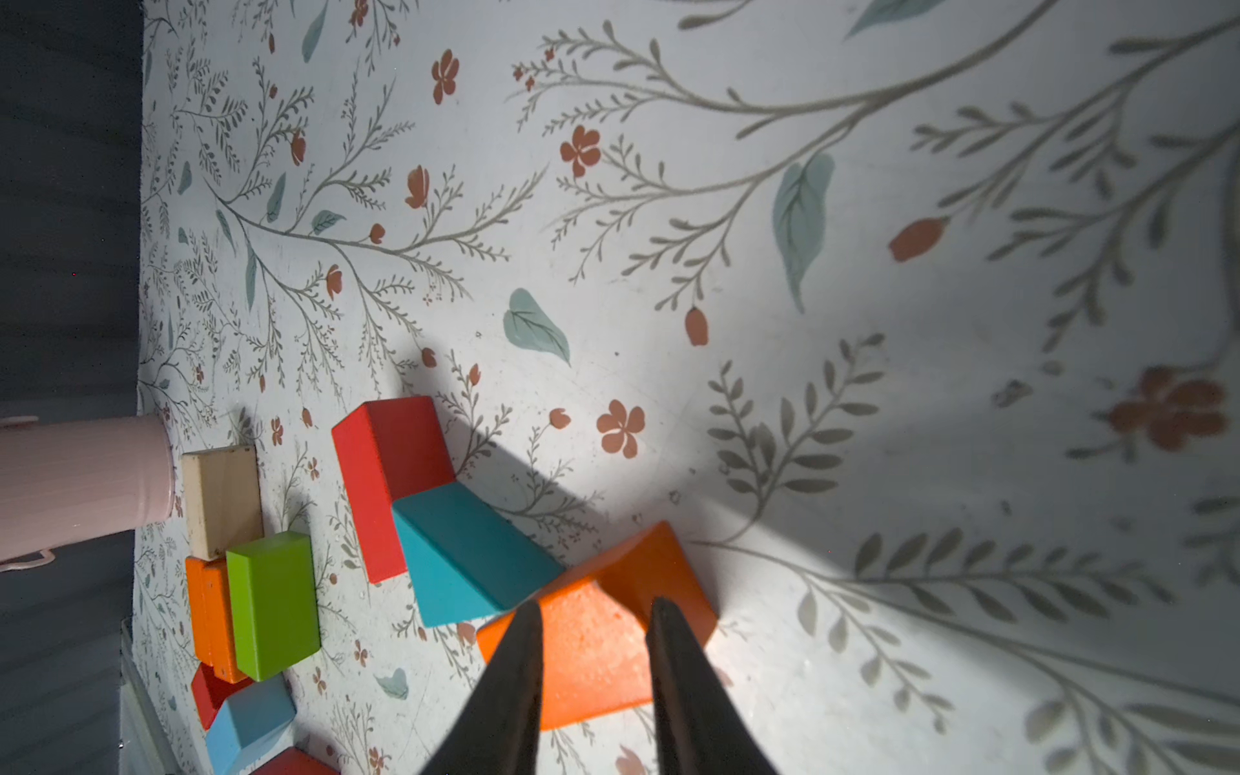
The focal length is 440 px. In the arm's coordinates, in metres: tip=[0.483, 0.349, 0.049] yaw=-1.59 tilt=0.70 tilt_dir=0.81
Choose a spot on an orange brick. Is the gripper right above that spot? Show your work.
Orange brick: pixel (589, 670)
Going straight down, the gripper lands at: (617, 615)
Error right in the picture ≈ -0.008 m
Error up in the picture ≈ -0.015 m
Picture right, in the arm's axes = (cos(yaw), sin(yaw)) = (cos(-1.59), sin(-1.59)) = (-0.019, -1.000)
Picture up, in the arm's axes = (-sin(yaw), cos(yaw)) = (1.000, -0.019)
Move = error right × picture right + error up × picture up = -0.008 × (-0.019, -1.000) + (-0.015) × (1.000, -0.019) = (-0.015, 0.008) m
Goal = tip + move = (0.483, 0.349) + (-0.015, 0.008) = (0.468, 0.357) m
Distance to move = √((-0.015)² + 0.008²) = 0.017 m
Lined up (within 0.02 m)? 0.017 < 0.02, so yes
